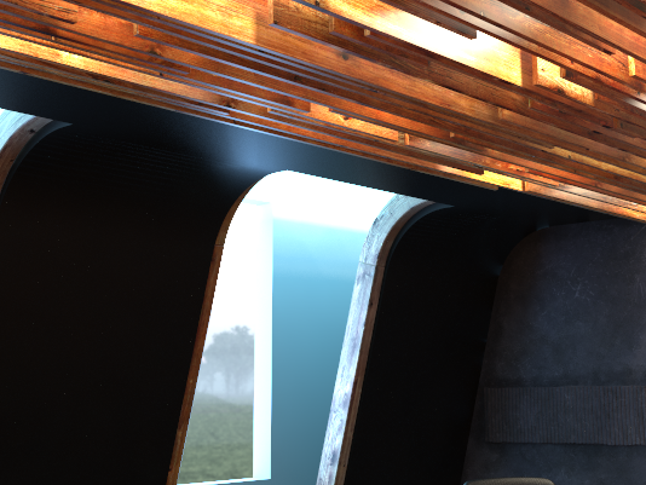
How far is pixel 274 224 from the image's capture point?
9.00m

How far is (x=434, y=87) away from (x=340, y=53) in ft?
2.03

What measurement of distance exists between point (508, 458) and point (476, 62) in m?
5.70

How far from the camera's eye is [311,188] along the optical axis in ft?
30.8

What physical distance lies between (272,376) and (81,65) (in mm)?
5139

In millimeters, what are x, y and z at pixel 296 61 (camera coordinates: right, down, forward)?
(-97, -675, 3908)

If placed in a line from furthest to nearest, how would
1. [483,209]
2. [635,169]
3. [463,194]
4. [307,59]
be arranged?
[483,209] → [463,194] → [635,169] → [307,59]

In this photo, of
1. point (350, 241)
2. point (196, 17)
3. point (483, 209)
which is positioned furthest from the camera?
point (350, 241)

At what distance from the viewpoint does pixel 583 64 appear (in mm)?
3973

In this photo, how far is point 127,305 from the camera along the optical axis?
6.43 meters

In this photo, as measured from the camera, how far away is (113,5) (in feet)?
11.0

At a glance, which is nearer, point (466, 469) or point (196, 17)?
point (196, 17)

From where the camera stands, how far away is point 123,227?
20.7 ft

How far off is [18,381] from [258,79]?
8.75 ft

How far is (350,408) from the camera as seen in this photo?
8124 mm

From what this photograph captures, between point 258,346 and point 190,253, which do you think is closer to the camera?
point 190,253

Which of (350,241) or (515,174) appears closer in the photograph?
(515,174)

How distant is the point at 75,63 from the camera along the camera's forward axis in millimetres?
3997

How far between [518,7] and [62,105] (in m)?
2.48

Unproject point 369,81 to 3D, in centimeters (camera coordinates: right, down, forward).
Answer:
(19, -64, 419)

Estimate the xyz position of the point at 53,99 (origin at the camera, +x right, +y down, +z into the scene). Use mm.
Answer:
(-1237, -660, 4893)

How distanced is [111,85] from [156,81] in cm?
18

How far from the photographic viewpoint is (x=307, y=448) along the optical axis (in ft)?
29.7
